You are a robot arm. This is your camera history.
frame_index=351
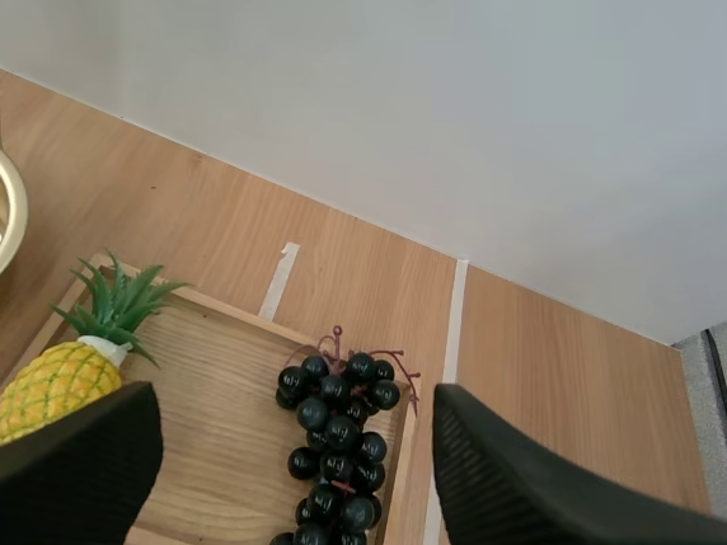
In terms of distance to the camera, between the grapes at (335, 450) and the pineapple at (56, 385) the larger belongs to the grapes.
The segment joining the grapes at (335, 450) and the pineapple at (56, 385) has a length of 16.2 cm.
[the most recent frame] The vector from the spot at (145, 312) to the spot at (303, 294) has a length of 13.9 cm.
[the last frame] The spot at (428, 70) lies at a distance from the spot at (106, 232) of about 27.4 cm.
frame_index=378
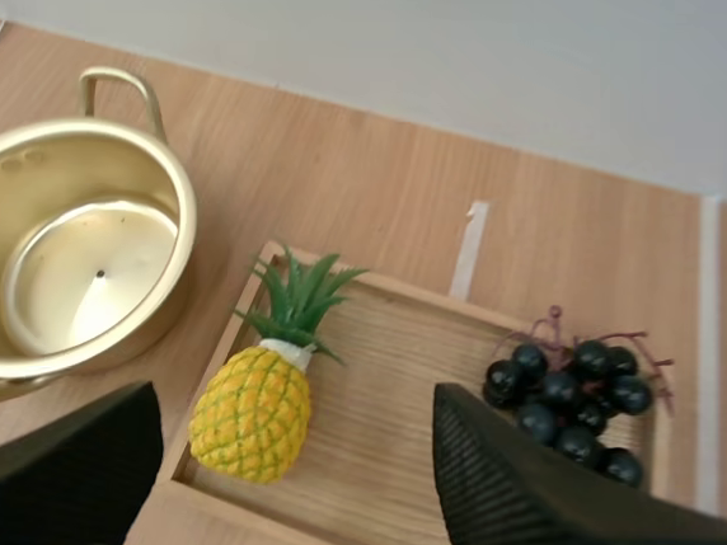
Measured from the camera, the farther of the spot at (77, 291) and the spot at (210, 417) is the spot at (77, 291).
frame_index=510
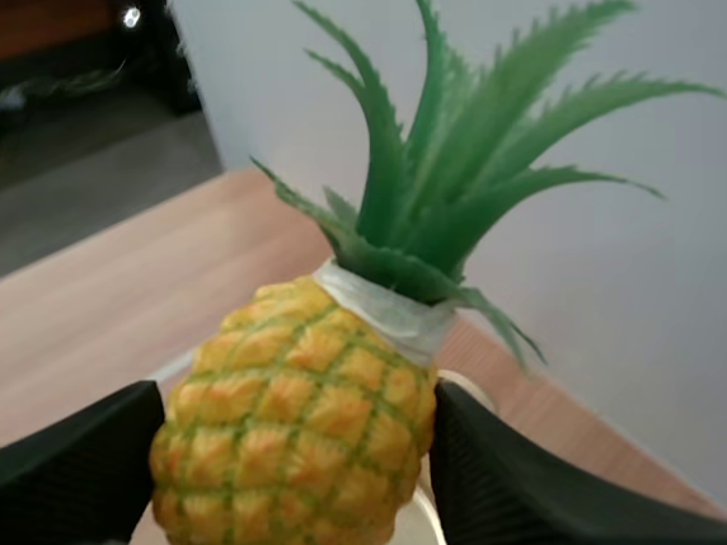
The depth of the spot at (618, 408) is 35.7 cm.
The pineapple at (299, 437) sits 8.3 cm from the camera.
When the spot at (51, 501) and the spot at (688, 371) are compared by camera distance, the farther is the spot at (688, 371).
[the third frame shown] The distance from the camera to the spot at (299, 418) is 8.4 cm.
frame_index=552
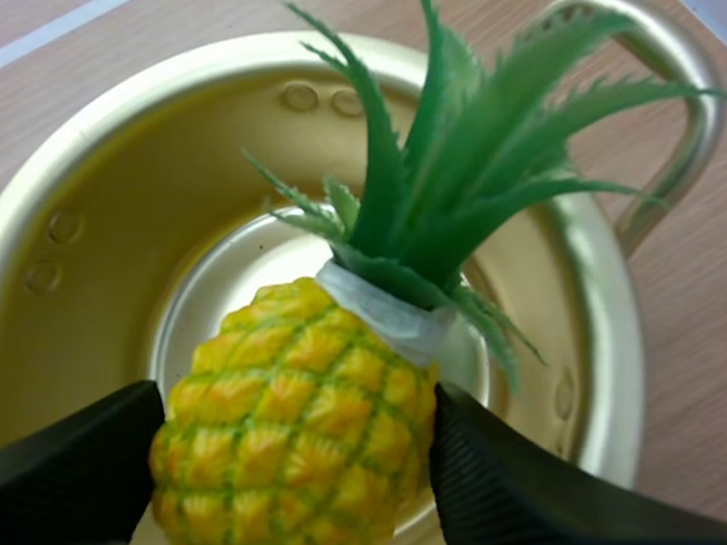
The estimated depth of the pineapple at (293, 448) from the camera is 8.1 cm.
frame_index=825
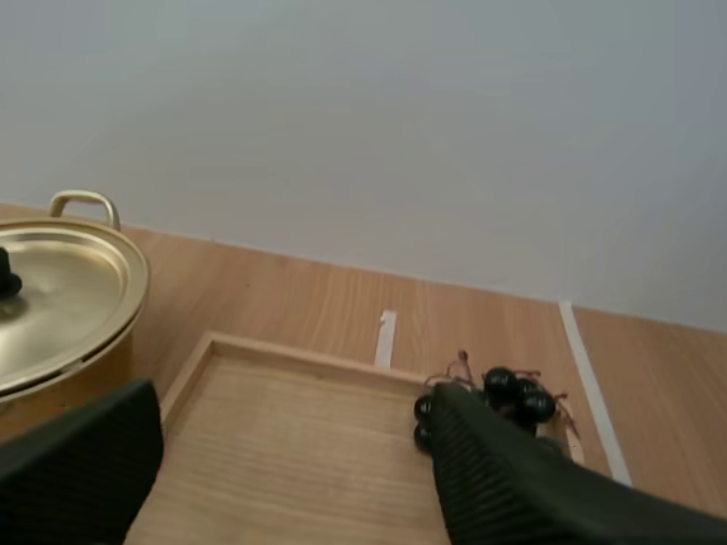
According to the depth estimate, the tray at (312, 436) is 31.0 cm from the camera.
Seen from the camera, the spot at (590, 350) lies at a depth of 42.4 cm.
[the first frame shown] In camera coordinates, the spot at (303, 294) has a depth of 41.6 cm.
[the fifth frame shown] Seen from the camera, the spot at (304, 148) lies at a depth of 42.3 cm.
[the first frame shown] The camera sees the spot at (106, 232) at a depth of 38.2 cm.
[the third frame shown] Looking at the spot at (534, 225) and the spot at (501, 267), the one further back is the spot at (501, 267).
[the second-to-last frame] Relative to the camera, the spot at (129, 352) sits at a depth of 16.9 cm.
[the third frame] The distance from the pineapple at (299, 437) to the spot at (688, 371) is 29.5 cm.
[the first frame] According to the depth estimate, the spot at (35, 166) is 38.8 cm from the camera.
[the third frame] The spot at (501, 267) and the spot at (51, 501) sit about 34.4 cm from each other.
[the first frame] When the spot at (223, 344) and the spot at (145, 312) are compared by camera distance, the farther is the spot at (223, 344).
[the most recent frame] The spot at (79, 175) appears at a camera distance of 47.2 cm.
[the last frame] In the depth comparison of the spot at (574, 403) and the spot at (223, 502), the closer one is the spot at (223, 502).
